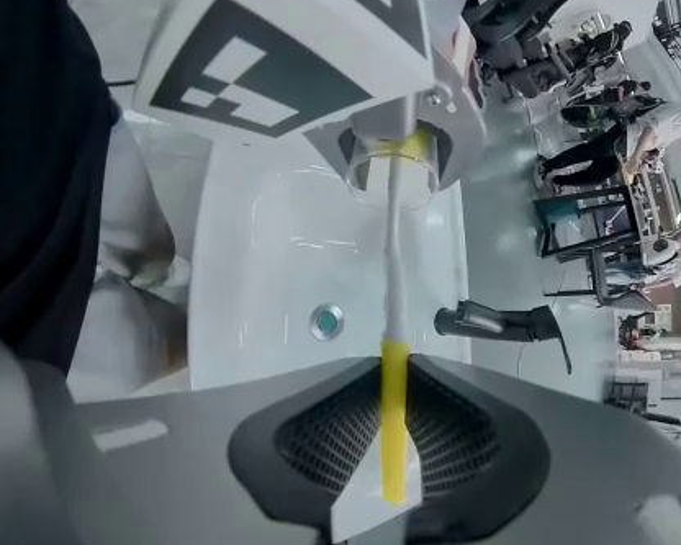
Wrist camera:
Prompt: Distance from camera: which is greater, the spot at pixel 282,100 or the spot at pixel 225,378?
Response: spot at pixel 225,378

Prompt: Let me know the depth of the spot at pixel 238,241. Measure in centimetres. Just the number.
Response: 28.3

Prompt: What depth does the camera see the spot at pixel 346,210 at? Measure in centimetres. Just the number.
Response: 34.1

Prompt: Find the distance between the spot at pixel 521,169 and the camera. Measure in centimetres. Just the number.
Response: 149.2

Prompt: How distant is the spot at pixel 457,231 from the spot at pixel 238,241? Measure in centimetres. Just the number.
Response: 34.0

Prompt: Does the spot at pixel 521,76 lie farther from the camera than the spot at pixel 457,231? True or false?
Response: true

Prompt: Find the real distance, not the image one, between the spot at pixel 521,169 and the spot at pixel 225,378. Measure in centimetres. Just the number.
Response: 217.0

